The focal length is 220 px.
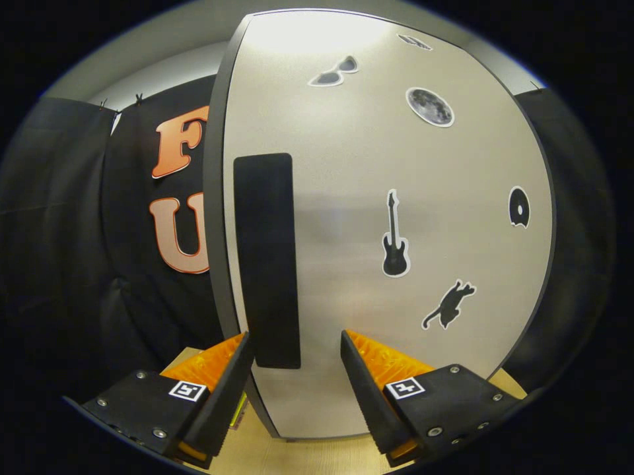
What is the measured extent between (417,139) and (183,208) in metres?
0.606

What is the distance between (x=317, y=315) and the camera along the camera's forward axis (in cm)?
13.0

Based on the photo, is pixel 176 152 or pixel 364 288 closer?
pixel 364 288

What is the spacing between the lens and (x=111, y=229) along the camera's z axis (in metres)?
0.497

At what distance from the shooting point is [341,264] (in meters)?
0.126

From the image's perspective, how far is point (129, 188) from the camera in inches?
19.64

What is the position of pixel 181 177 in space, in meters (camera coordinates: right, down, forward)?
(-0.386, -0.206, 0.519)

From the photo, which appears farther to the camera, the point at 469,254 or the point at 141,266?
the point at 141,266

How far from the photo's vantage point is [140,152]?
49.2 cm

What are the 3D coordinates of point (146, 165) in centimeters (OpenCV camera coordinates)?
(-53.6, -27.7, 50.1)

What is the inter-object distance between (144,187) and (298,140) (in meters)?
0.669

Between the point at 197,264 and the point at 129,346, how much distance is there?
1.671 ft

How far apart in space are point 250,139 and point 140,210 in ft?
2.128

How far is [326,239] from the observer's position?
12.4cm

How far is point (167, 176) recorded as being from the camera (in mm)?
514

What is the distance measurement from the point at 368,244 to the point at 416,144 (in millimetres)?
82

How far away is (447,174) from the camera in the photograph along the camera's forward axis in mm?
121

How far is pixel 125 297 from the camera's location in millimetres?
519

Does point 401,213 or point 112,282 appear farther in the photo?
point 112,282

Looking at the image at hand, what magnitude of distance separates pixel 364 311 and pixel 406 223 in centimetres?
6.8

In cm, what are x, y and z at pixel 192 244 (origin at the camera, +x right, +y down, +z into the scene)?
(-35.3, 2.0, 54.4)
